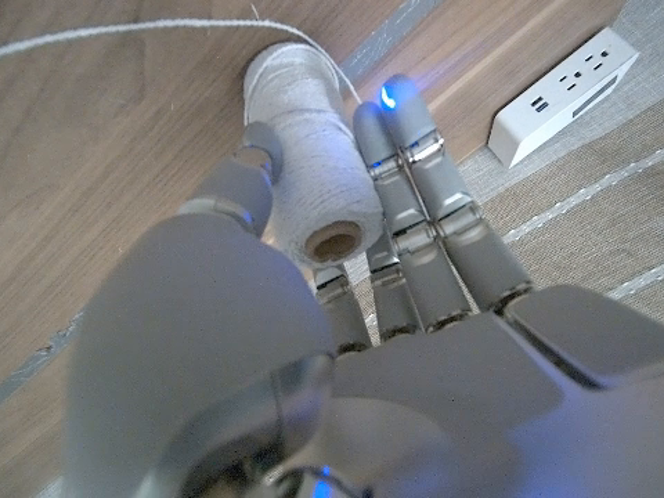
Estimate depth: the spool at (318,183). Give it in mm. 110 millimetres.
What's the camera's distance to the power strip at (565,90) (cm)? 33.1 centimetres.
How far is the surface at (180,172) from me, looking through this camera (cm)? 18.8 centimetres.
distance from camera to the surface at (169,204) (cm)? 20.3 centimetres.
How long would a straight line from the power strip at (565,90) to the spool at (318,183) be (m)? 0.367 metres.
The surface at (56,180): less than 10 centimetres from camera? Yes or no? No.
